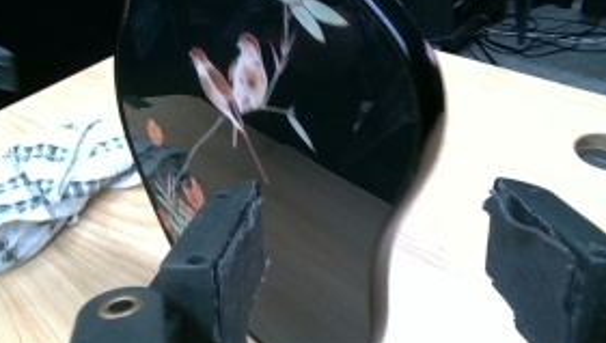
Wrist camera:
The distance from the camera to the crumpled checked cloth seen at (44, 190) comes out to 36.5 cm.
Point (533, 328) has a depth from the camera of 8.0 cm.
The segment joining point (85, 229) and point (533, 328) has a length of 36.7 cm.
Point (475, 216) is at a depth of 33.7 cm.
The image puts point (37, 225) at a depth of 36.1 cm.
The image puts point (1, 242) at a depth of 34.9 cm.
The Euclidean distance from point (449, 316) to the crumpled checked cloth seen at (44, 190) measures 30.5 cm.
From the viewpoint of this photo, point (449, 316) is 28.0 cm away.
